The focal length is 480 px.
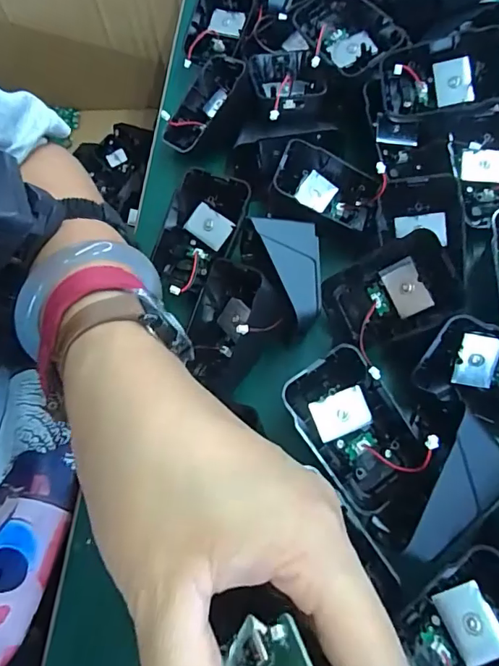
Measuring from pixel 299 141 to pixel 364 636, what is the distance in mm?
241

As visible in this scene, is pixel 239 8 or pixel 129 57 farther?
pixel 129 57

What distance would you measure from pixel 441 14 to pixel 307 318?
24.5cm

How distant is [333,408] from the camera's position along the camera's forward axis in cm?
23.9

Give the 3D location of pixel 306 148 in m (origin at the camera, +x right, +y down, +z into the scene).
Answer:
(0.034, -0.112, 0.281)

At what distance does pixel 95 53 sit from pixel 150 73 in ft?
0.271

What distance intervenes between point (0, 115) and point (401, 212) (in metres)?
0.215

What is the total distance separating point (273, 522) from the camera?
0.137 meters

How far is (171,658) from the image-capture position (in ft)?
0.432

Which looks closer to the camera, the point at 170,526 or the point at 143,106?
the point at 170,526

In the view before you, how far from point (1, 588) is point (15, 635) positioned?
22 millimetres

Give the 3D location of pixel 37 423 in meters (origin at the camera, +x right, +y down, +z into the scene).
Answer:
(-0.108, 0.044, 0.252)

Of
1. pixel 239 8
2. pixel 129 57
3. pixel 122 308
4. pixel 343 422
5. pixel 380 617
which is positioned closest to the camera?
pixel 380 617

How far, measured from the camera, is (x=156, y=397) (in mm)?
154

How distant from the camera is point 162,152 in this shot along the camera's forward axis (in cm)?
33.2

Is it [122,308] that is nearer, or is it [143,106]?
[122,308]

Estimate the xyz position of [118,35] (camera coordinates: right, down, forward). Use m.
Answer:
(-0.189, -0.428, 0.654)

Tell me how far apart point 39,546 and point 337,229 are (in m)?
0.224

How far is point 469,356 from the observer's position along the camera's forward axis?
0.787 ft

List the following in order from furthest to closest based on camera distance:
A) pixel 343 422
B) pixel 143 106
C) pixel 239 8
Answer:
pixel 143 106 → pixel 239 8 → pixel 343 422

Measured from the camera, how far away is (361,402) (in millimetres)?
242

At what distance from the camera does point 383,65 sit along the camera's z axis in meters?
0.272

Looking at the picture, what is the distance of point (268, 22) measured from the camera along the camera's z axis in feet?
1.070
